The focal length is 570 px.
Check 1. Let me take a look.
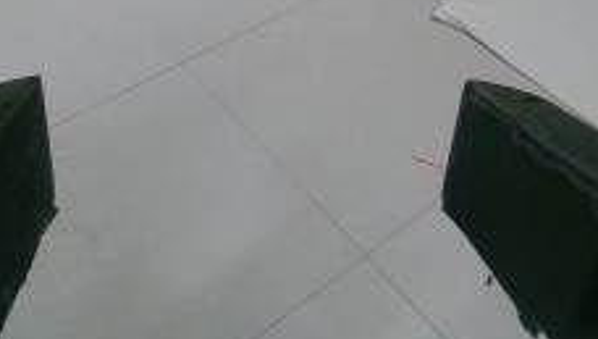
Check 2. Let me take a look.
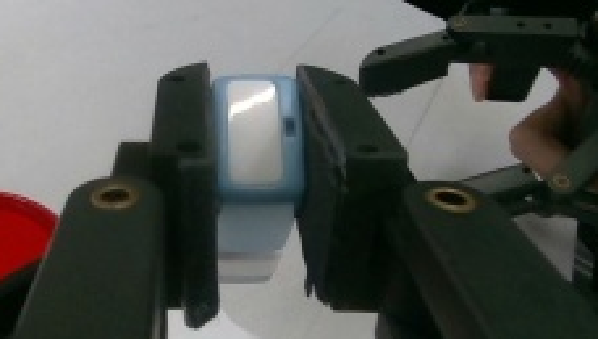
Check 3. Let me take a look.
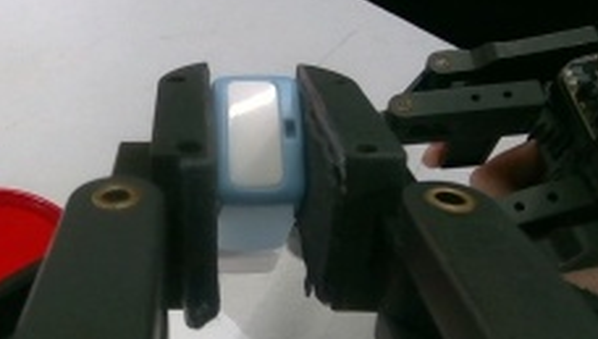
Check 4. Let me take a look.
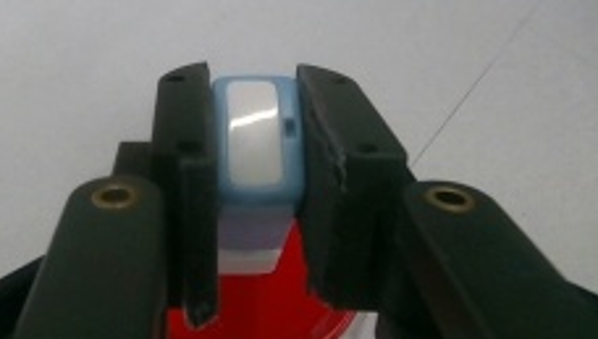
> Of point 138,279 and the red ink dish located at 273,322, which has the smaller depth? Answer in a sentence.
Of point 138,279 and the red ink dish located at 273,322, the lower depth value goes to point 138,279.
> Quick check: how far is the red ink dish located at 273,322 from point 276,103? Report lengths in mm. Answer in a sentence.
The Euclidean distance from the red ink dish located at 273,322 to point 276,103 measures 64 mm.
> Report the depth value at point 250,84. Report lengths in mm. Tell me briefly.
Point 250,84 is at a depth of 109 mm.
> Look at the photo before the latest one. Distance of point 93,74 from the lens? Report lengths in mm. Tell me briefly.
The scene depth at point 93,74 is 312 mm.
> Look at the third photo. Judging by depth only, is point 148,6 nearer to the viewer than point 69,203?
No.
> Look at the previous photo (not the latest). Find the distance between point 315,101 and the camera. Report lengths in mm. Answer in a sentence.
Seen from the camera, point 315,101 lies at a depth of 102 mm.
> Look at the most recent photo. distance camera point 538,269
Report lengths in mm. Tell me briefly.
The range from the camera to point 538,269 is 71 mm.
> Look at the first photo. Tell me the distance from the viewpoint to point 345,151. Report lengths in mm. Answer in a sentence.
Seen from the camera, point 345,151 lies at a depth of 187 mm.
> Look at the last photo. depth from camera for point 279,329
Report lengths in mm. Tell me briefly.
The distance between the lens and point 279,329 is 146 mm.
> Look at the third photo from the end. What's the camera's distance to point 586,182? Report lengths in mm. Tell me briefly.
Point 586,182 is at a depth of 219 mm.
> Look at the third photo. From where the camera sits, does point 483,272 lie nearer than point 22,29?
Yes.
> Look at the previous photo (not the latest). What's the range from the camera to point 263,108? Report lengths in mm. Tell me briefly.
The camera is separated from point 263,108 by 107 mm.
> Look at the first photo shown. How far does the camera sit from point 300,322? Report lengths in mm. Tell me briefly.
The camera's distance to point 300,322 comes out to 153 mm.
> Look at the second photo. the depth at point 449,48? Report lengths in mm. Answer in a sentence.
By my estimate, point 449,48 is 246 mm from the camera.
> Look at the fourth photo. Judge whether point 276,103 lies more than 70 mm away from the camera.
Yes.
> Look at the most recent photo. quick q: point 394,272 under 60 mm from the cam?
No.
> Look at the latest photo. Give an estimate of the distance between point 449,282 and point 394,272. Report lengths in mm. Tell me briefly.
The straight-line distance between point 449,282 and point 394,272 is 20 mm.
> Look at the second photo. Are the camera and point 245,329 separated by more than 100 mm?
Yes.
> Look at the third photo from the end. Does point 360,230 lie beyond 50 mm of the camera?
Yes.
